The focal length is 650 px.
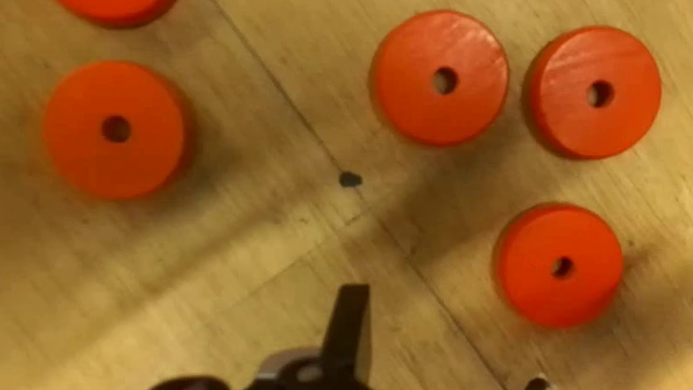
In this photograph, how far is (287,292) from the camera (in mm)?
195

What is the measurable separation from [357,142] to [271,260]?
4.3cm

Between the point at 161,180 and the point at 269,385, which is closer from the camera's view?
the point at 269,385

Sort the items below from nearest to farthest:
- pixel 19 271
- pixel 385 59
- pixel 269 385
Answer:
pixel 269 385 → pixel 385 59 → pixel 19 271

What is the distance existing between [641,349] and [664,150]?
0.063 meters

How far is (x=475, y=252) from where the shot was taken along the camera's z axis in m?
0.192

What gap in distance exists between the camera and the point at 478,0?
0.595 ft

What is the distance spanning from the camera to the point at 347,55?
7.26 inches

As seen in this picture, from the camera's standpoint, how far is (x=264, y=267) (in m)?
0.193

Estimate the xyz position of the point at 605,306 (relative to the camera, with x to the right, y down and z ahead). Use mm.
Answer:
(80, 34, 193)

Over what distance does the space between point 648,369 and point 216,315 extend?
0.135m

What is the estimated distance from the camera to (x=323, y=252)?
193 mm

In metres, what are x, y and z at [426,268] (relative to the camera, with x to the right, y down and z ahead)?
(0.024, 0.022, 0.193)

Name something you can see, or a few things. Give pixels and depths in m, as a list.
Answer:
- loose orange disc (560, 266): 0.187 m

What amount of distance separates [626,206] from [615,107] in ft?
0.107

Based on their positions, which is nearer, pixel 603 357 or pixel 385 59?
pixel 385 59

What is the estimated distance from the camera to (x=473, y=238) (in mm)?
191

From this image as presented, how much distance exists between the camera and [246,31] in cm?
18.4
